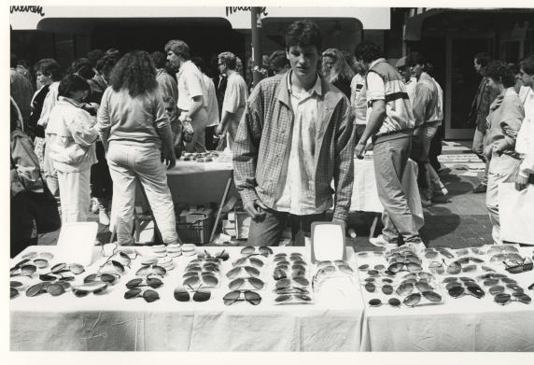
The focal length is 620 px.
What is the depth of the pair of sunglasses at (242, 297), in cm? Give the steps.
Endpoints: (222, 298), (261, 298)
Real size ≈ 14.3 cm
Size in pixels = 261 - 222 = 39 px
Distance = focal length × real size / size in pixels = 620 × 14.3 / 39 = 227.3 cm
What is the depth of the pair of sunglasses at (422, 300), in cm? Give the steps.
Endpoints: (402, 301), (442, 297)
Real size ≈ 14.3 cm
Size in pixels = √((442 - 402)² + (301 - 297)²) = 40 px
Distance = focal length × real size / size in pixels = 620 × 14.3 / 40 = 221.7 cm
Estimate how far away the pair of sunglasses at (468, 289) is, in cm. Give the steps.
Endpoints: (446, 289), (484, 291)
Real size ≈ 13.9 cm
Size in pixels = √((484 - 446)² + (291 - 289)²) = 38 px
Distance = focal length × real size / size in pixels = 620 × 13.9 / 38 = 226.8 cm
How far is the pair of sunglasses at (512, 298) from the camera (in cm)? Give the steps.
Endpoints: (493, 299), (531, 298)
Real size ≈ 13.6 cm
Size in pixels = √((531 - 493)² + (299 - 298)²) = 38 px
Distance = focal length × real size / size in pixels = 620 × 13.6 / 38 = 221.9 cm
